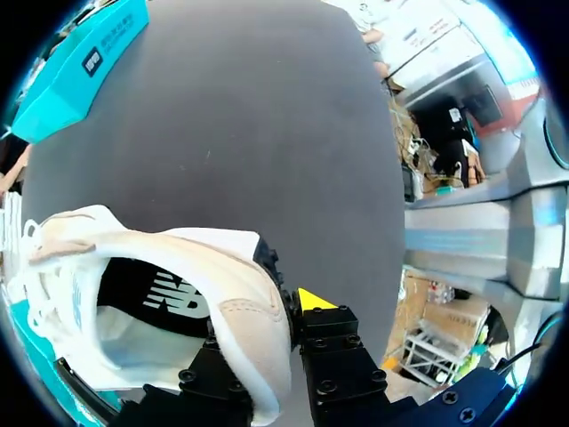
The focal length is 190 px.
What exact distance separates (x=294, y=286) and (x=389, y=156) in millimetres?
296

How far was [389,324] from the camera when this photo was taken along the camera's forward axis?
30.2 centimetres

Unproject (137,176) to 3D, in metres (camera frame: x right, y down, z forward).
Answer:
(-0.206, -0.058, 0.203)

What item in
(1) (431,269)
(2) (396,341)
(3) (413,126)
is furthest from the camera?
(3) (413,126)

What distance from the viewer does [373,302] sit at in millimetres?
290

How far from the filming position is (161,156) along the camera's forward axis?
21.4 centimetres

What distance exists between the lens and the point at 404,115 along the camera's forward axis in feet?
4.523

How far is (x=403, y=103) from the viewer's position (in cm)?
129.3

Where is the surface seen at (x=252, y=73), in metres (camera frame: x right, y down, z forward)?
(-0.053, -0.249, 0.251)

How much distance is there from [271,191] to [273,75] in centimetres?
21.5

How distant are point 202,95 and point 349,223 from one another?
31.0cm

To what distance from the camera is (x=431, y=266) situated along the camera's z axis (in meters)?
0.497

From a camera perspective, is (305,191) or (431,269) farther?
(431,269)

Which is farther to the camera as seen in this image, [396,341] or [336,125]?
[396,341]

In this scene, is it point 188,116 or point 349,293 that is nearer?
point 188,116

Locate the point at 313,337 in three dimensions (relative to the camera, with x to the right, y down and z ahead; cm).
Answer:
(1.4, 5.4, 7.2)

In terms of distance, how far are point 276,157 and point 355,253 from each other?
19.1 cm

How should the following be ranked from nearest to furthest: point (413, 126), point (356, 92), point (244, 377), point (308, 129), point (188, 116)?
1. point (244, 377)
2. point (188, 116)
3. point (308, 129)
4. point (356, 92)
5. point (413, 126)

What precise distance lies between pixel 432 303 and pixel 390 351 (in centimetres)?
62.8

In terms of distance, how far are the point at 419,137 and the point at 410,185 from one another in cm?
97.5

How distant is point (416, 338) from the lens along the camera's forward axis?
121.0 centimetres

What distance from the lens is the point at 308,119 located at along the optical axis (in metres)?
0.271

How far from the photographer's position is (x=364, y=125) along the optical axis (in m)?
0.301
